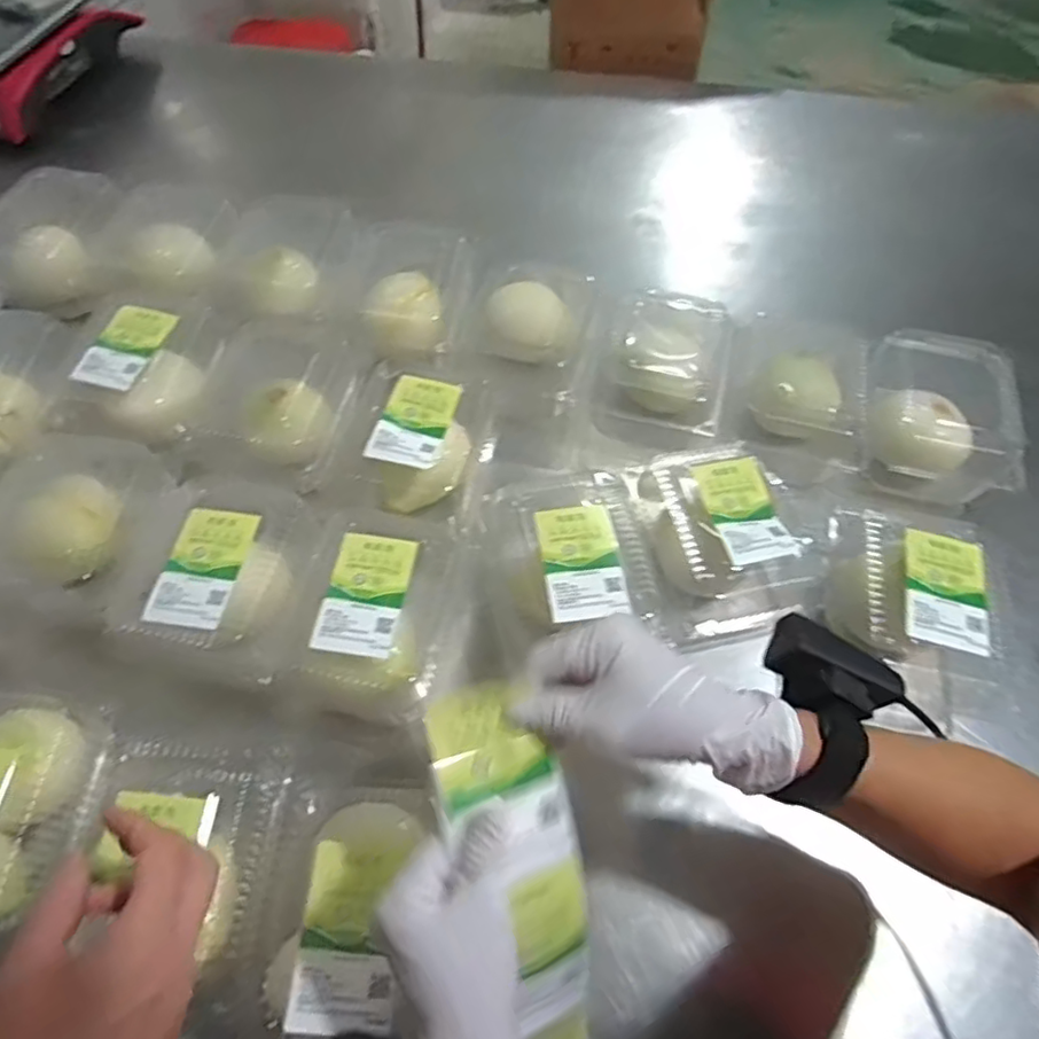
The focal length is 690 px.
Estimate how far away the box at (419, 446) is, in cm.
65.6
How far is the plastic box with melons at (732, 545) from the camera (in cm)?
63.5
